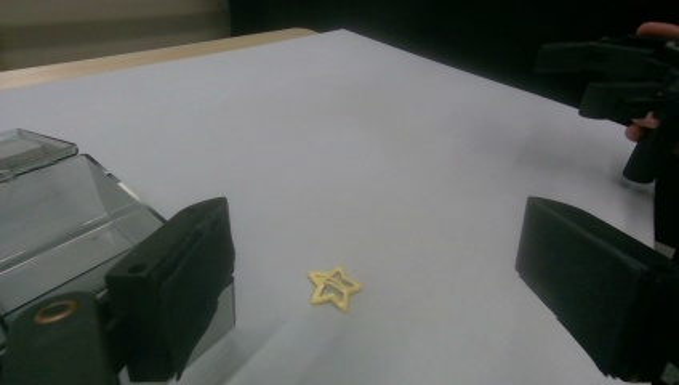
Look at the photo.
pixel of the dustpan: no dustpan in this image
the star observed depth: 19 cm
